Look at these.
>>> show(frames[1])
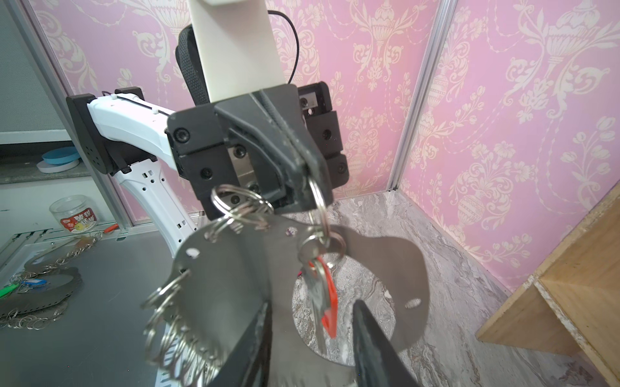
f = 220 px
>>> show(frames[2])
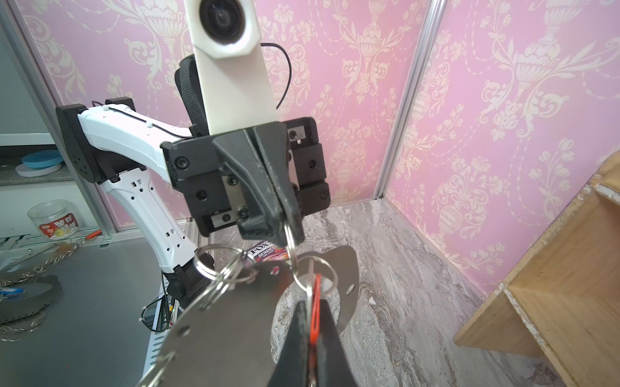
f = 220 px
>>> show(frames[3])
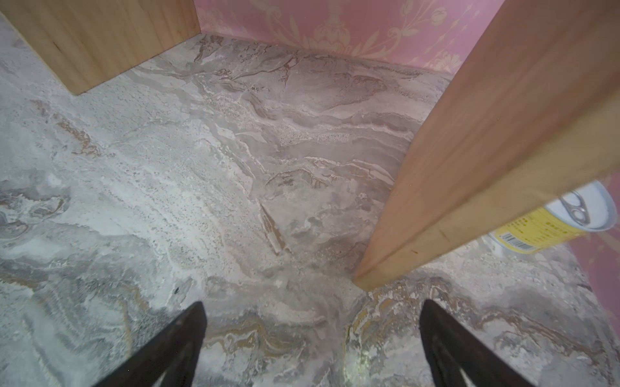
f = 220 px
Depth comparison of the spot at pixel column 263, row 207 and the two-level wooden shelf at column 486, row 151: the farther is the spot at pixel column 263, row 207.
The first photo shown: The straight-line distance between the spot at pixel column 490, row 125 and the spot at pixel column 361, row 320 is 74.6 cm.
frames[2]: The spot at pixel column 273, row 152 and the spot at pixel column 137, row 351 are 57.7 cm apart.
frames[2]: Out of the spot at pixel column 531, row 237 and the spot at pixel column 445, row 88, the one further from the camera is the spot at pixel column 445, row 88.
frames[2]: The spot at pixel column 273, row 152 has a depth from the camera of 11.5 cm.
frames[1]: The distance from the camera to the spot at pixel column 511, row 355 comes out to 47.0 cm.
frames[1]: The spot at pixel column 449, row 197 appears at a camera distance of 75.8 cm.
